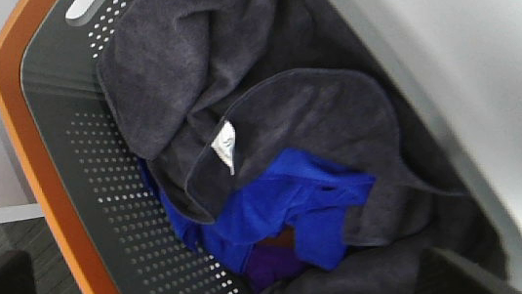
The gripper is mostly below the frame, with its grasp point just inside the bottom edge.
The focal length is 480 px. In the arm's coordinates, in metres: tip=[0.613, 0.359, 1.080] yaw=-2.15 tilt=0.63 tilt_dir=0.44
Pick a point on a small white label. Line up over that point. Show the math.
Small white label: pixel (223, 148)
Where the gripper would land: (410, 188)
Offset right in the picture: about -0.129 m
Offset up in the picture: about 0.026 m
Picture right, in the arm's axes = (cos(yaw), sin(yaw)) = (cos(-2.15), sin(-2.15)) = (-0.547, -0.837)
Picture up, in the arm's axes = (-sin(yaw), cos(yaw)) = (0.837, -0.547)
Move = offset right * picture right + offset up * picture up = -0.129 * (-0.547, -0.837) + 0.026 * (0.837, -0.547) = (0.092, 0.094) m
Target = tip + move = (0.613, 0.359) + (0.092, 0.094) = (0.705, 0.453) m
Distance to move = sqrt(0.092^2 + 0.094^2) = 0.132 m
Lined up before moving (within 0.02 m)? 0.132 >= 0.02, so no
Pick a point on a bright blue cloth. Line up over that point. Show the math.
Bright blue cloth: pixel (296, 202)
Where the gripper would land: (410, 188)
Offset right in the picture: about -0.091 m
Offset up in the picture: about -0.019 m
Picture right, in the arm's axes = (cos(yaw), sin(yaw)) = (cos(-2.15), sin(-2.15)) = (-0.547, -0.837)
Picture up, in the arm's axes = (-sin(yaw), cos(yaw)) = (0.837, -0.547)
Move = offset right * picture right + offset up * picture up = -0.091 * (-0.547, -0.837) + (-0.019) * (0.837, -0.547) = (0.034, 0.087) m
Target = tip + move = (0.613, 0.359) + (0.034, 0.087) = (0.647, 0.446) m
Distance to move = sqrt(0.034^2 + 0.087^2) = 0.093 m
Lined up before moving (within 0.02 m)? 0.093 >= 0.02, so no
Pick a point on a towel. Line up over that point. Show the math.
Towel: pixel (305, 110)
Where the gripper would land: (410, 188)
Offset right in the picture: about -0.085 m
Offset up in the picture: about 0.057 m
Picture right, in the arm's axes = (cos(yaw), sin(yaw)) = (cos(-2.15), sin(-2.15)) = (-0.547, -0.837)
Picture up, in the arm's axes = (-sin(yaw), cos(yaw)) = (0.837, -0.547)
Move = offset right * picture right + offset up * picture up = -0.085 * (-0.547, -0.837) + 0.057 * (0.837, -0.547) = (0.094, 0.040) m
Target = tip + move = (0.613, 0.359) + (0.094, 0.040) = (0.707, 0.399) m
Distance to move = sqrt(0.094^2 + 0.040^2) = 0.102 m
Lined up before moving (within 0.02 m)? 0.102 >= 0.02, so no
